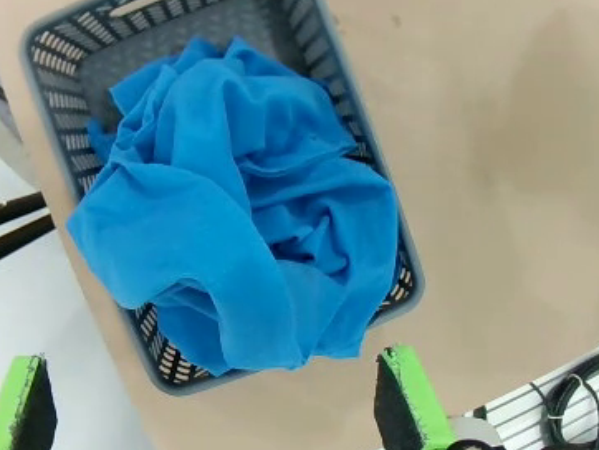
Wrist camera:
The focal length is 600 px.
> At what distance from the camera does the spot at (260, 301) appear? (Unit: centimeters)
The depth of the spot at (260, 301) is 30.3 centimeters.
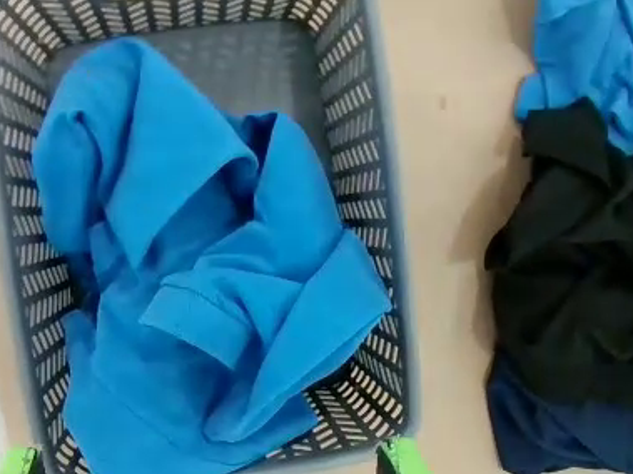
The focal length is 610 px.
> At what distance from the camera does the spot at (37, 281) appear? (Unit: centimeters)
The depth of the spot at (37, 281) is 33.3 centimeters.
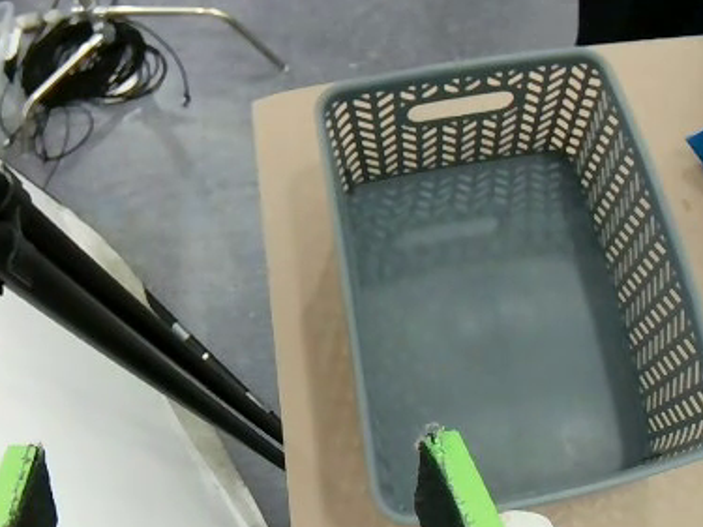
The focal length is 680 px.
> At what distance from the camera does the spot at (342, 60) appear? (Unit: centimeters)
The depth of the spot at (342, 60) is 174.4 centimeters.
